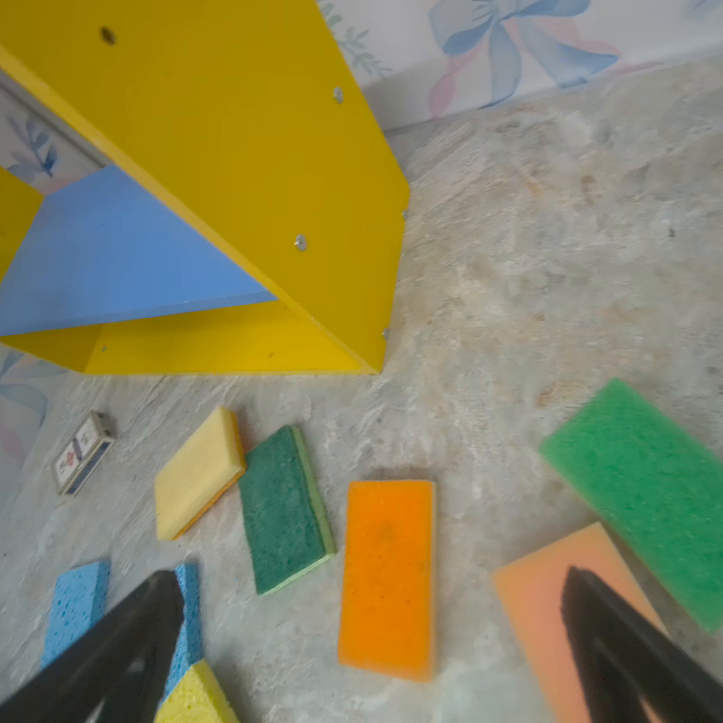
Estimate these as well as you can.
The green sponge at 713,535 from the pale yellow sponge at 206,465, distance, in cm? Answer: ~38.0 cm
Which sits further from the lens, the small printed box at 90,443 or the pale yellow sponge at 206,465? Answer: the small printed box
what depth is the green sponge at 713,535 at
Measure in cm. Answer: ~21.5 cm
